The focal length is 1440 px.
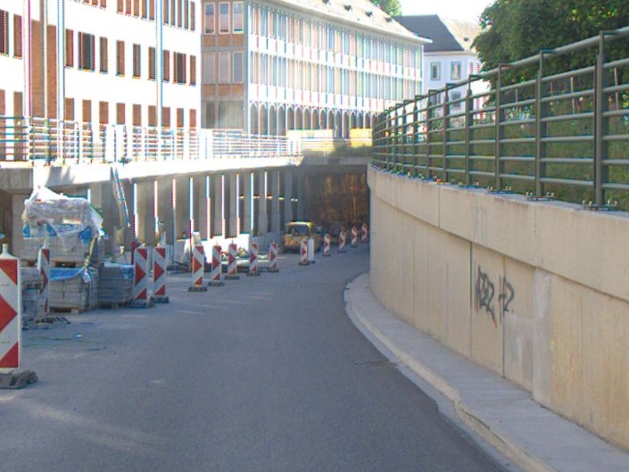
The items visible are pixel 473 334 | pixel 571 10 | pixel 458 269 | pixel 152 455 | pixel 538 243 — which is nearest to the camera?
pixel 152 455

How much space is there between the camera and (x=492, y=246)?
14136 millimetres

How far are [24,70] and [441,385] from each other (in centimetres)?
6298

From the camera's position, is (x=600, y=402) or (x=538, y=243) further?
(x=538, y=243)

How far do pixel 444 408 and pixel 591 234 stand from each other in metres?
2.72

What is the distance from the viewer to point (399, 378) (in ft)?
49.0

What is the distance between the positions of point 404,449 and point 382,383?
4449 millimetres

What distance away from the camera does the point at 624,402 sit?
943cm

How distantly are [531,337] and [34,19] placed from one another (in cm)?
6622

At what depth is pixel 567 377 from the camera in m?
10.9

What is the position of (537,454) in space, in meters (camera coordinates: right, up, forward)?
(1.40, -1.31, 9.23)

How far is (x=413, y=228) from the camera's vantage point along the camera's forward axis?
22314mm

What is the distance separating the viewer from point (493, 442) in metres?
10.3

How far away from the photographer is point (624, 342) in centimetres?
937

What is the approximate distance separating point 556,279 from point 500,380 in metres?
2.36

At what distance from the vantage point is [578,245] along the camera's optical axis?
414 inches

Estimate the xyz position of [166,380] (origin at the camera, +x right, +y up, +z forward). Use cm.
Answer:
(-149, -139, 1446)

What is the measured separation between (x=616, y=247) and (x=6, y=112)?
211ft

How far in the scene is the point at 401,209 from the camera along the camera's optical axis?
2466 centimetres

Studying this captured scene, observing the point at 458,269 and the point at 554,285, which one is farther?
the point at 458,269

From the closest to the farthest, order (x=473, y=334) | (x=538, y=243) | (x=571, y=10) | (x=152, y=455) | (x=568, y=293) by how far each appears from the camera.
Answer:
(x=152, y=455) → (x=568, y=293) → (x=538, y=243) → (x=473, y=334) → (x=571, y=10)

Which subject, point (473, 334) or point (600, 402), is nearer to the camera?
point (600, 402)

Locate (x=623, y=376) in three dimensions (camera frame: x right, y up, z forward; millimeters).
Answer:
(1974, -852, 9384)
